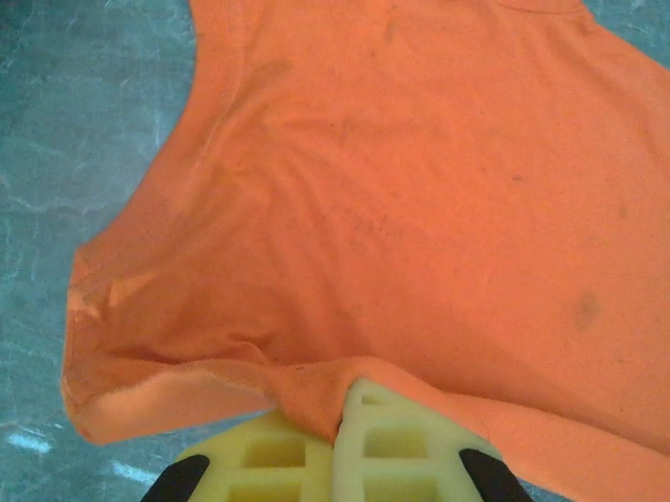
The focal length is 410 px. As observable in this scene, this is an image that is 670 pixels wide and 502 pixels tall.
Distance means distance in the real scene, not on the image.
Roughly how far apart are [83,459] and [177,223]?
0.460 feet

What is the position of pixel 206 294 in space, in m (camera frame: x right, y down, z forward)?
(-0.072, 0.025, 0.242)

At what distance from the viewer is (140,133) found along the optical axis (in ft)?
0.767

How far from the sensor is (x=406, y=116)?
278 millimetres

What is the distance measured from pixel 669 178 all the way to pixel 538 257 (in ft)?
0.491

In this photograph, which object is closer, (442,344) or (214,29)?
(214,29)

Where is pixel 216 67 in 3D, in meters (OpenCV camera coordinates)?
(-0.068, -0.110, 0.245)

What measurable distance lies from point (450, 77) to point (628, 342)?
254 millimetres

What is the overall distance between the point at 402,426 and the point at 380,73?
252 millimetres

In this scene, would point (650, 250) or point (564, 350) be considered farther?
point (650, 250)

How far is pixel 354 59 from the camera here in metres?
0.269

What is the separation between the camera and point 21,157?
218 millimetres

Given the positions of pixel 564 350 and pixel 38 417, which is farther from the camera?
pixel 564 350

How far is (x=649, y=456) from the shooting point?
323 mm

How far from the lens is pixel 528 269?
0.304 m

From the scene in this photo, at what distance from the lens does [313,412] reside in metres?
0.078

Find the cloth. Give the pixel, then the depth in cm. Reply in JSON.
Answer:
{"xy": [419, 208], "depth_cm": 28.0}

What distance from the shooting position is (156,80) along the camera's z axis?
0.236 m
